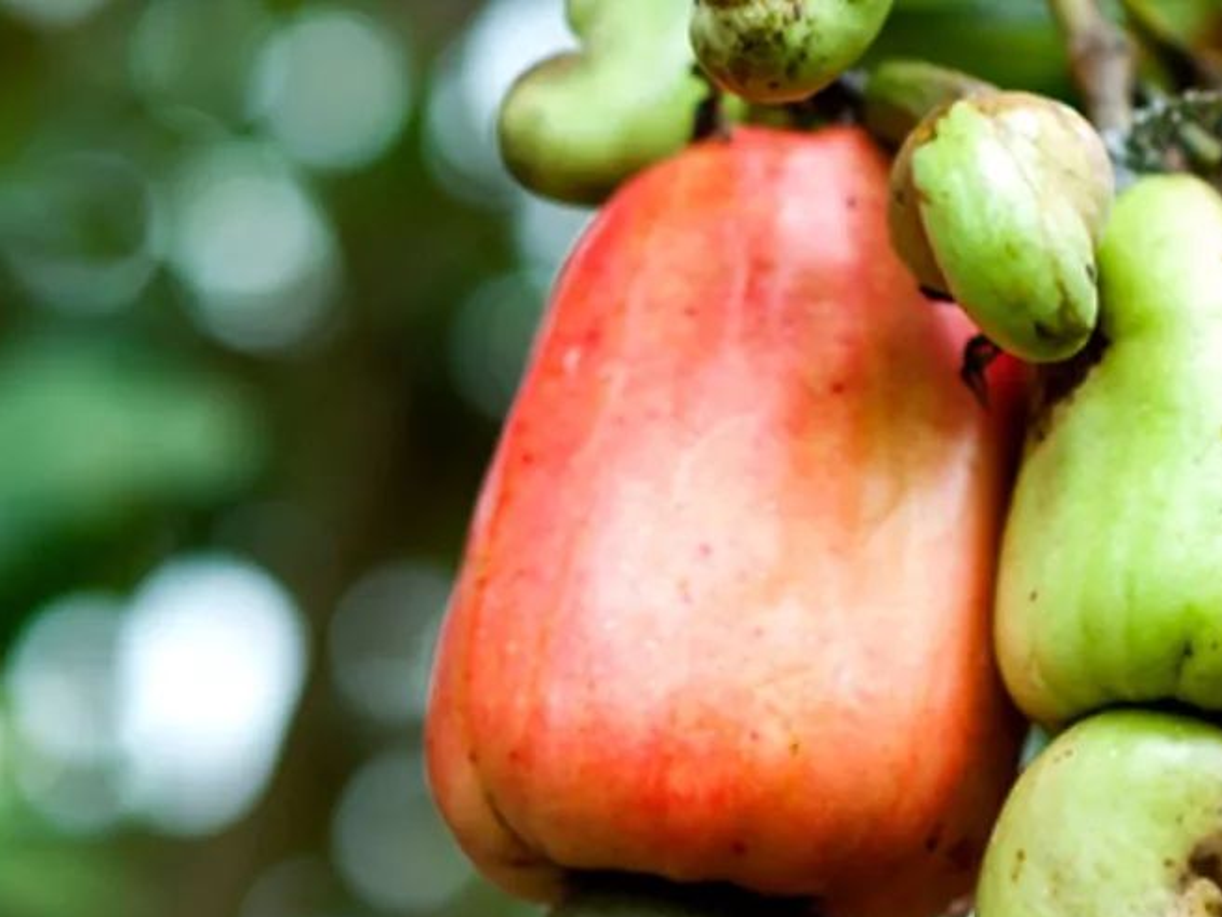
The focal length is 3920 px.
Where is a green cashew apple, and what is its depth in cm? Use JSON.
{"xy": [1180, 499], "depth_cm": 36.0}
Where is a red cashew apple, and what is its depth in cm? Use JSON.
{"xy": [724, 642], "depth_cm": 38.4}
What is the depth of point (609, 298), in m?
0.412
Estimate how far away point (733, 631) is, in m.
0.384
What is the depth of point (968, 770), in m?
0.388
